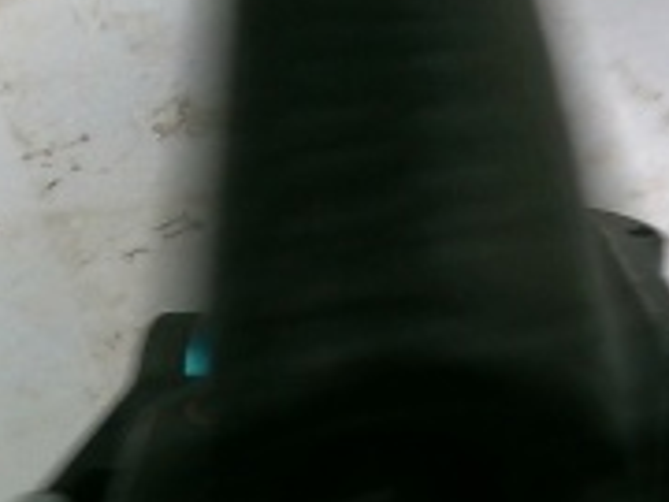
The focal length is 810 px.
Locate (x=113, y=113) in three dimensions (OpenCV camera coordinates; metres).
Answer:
(-0.046, -0.029, 0.181)

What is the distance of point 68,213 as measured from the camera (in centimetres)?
16.2

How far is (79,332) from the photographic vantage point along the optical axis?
143 mm

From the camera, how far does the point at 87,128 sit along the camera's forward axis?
0.587 ft

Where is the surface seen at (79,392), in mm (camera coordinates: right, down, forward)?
(-41, 23, 135)

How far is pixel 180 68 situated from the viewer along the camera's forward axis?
0.189 m

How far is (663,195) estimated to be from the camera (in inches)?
5.83

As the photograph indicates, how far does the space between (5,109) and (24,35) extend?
2.7 centimetres

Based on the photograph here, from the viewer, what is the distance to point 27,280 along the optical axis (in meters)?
0.153

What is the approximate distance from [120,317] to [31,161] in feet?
0.159

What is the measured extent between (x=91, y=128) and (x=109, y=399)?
0.226 ft

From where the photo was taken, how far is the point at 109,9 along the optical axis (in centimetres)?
20.7

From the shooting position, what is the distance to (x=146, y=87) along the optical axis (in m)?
0.185
